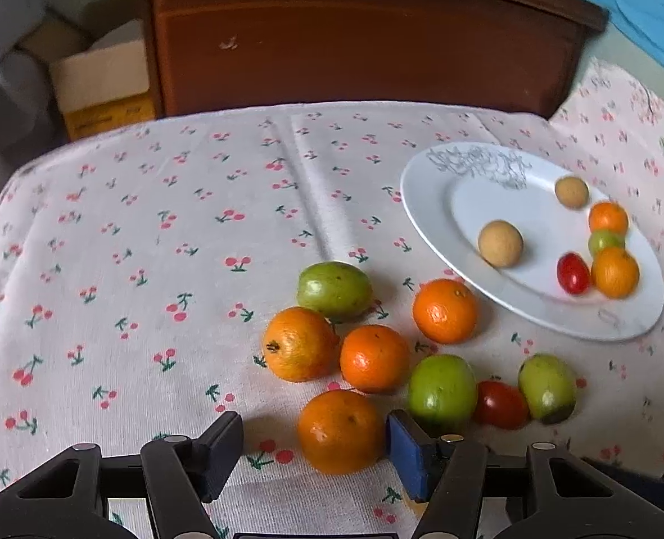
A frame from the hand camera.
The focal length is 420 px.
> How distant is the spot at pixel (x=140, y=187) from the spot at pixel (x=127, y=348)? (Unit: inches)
5.6
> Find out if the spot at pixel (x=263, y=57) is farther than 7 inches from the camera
yes
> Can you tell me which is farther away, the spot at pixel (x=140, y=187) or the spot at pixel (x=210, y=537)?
spot at pixel (x=140, y=187)
